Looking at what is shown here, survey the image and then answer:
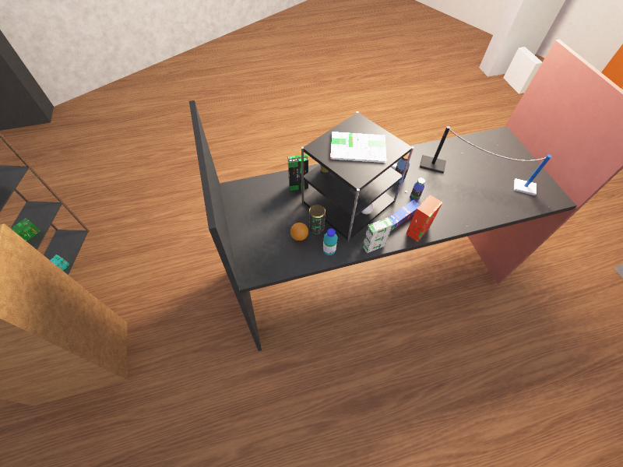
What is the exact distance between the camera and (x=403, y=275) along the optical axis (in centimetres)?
227.3

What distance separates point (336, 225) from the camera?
1.490 meters

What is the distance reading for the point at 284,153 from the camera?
286.5cm

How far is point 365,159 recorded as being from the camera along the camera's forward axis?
1266mm

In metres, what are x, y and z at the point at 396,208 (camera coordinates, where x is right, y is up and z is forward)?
(0.378, 0.112, 1.566)

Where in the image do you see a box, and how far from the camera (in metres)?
(403, 214), 1.498 metres

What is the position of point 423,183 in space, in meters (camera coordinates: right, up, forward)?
(0.474, 0.213, 1.499)

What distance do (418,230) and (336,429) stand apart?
3.648 ft

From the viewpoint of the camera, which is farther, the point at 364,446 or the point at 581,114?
the point at 364,446

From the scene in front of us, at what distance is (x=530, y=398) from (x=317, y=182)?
1646mm

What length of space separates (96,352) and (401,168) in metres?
1.637

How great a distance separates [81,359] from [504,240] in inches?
89.42

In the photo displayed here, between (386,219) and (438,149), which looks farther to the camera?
(438,149)

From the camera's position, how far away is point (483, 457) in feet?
5.686

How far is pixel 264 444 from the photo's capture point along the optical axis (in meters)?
1.748

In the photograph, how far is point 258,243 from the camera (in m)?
1.455

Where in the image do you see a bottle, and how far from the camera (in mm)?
(417,190), 1528 mm

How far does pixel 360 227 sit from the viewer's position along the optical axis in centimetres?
148.5

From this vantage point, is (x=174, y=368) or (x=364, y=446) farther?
(x=174, y=368)
